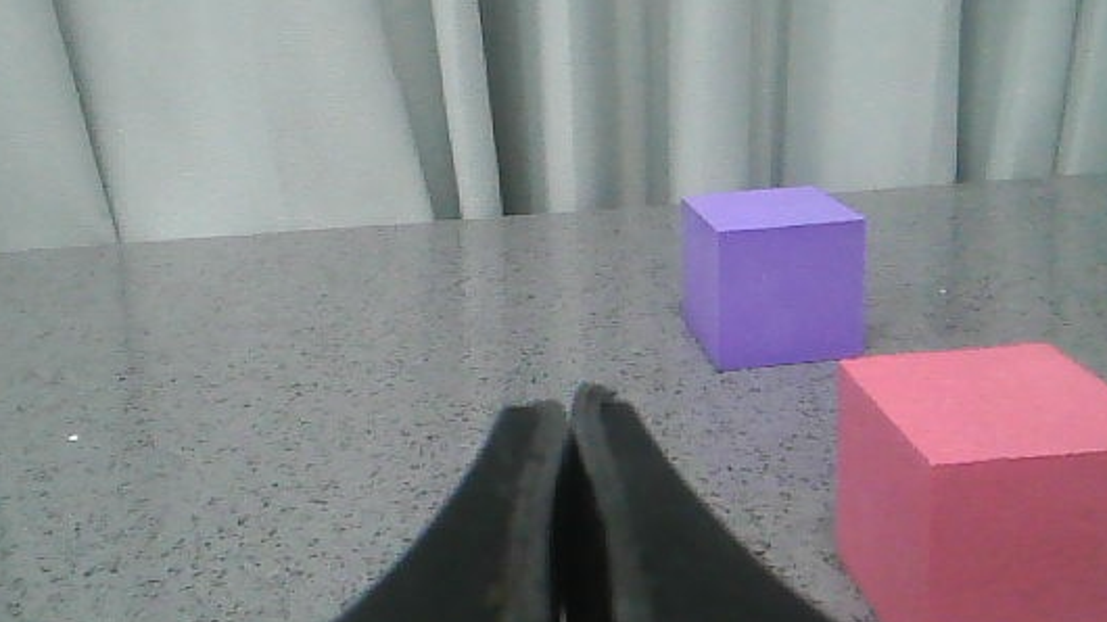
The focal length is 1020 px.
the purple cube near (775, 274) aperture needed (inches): 3
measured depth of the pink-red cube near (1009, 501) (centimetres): 23
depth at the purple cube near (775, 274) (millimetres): 408
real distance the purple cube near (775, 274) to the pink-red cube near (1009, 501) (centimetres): 19
